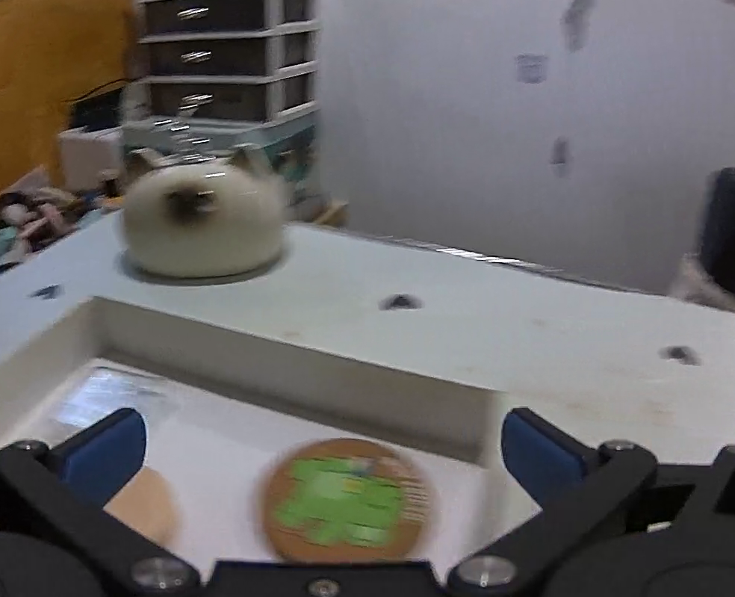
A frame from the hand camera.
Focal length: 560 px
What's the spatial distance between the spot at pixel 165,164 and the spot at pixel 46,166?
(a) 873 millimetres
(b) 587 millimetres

a

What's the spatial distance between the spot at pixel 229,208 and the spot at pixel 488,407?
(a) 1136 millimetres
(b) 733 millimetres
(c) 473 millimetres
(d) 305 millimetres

d

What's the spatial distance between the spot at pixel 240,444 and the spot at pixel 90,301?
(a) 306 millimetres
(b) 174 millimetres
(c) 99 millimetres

b

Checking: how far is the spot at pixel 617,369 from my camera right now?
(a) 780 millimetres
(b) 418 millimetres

b

